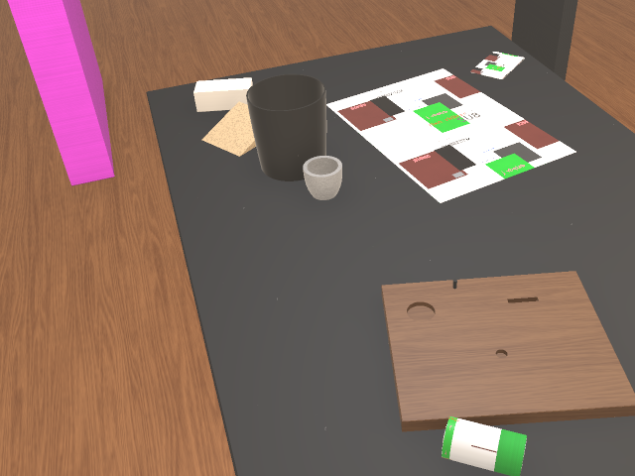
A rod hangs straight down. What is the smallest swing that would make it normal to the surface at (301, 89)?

approximately 88 degrees

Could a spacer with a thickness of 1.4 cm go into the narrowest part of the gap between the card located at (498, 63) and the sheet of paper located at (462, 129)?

yep

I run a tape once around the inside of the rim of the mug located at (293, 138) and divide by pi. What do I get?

approximately 9.4 cm

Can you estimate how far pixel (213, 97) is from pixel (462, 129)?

approximately 36.7 cm

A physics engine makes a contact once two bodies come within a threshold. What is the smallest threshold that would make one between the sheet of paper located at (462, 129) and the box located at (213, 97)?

approximately 11.0 cm

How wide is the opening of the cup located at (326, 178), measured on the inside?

approximately 3.8 cm

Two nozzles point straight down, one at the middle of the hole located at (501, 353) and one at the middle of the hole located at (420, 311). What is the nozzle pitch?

approximately 8.8 cm

